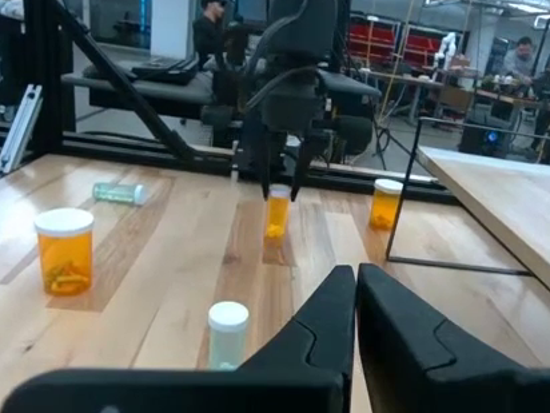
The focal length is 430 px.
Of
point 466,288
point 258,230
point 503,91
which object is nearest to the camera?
point 466,288

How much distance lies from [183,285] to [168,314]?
50mm

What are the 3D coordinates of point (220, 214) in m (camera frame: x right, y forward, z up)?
(-0.073, 0.604, -0.011)

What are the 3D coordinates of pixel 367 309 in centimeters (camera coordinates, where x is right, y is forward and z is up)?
(1.9, 8.5, -2.1)

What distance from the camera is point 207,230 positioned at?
550 mm

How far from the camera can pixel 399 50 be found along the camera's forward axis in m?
4.52

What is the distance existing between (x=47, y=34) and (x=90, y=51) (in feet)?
0.21

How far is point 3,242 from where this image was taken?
466 mm

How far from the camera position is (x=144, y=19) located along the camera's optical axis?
15.072 ft

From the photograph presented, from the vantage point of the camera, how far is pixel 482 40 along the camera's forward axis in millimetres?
4358

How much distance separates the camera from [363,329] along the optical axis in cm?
8.8

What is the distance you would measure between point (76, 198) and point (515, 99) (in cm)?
474.9

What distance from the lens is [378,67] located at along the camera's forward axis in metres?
4.46

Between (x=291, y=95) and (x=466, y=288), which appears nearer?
(x=291, y=95)

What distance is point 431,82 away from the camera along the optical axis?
450.2 centimetres

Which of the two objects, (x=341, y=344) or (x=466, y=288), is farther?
(x=466, y=288)

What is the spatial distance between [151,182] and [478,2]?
4.75 metres

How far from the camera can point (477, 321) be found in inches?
16.89

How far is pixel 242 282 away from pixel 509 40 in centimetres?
493.4

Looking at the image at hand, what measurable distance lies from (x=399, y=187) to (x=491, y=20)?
4.65 meters

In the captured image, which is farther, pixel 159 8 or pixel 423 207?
pixel 159 8

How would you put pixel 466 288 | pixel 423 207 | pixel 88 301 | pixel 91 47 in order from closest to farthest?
pixel 88 301, pixel 466 288, pixel 91 47, pixel 423 207

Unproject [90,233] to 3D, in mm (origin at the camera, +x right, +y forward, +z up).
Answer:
(-159, 387, -23)
